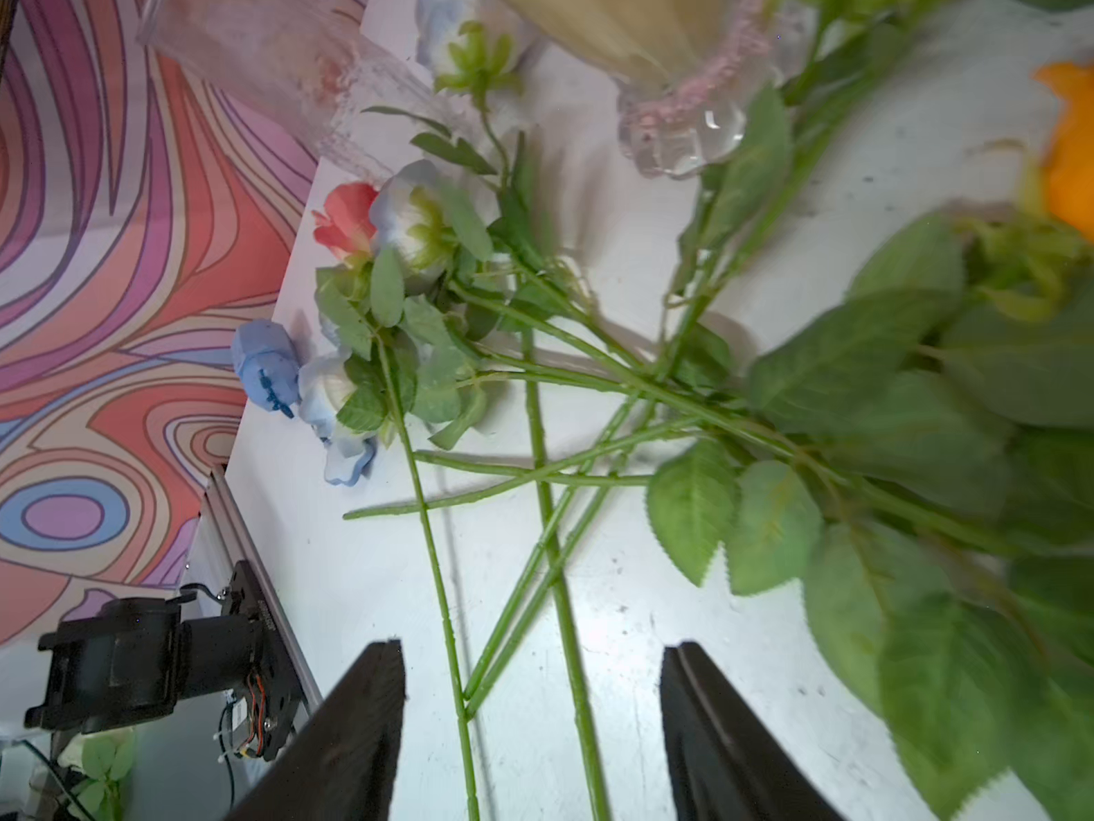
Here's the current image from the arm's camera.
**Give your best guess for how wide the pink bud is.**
0.043 m

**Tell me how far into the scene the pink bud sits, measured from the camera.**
0.340 m

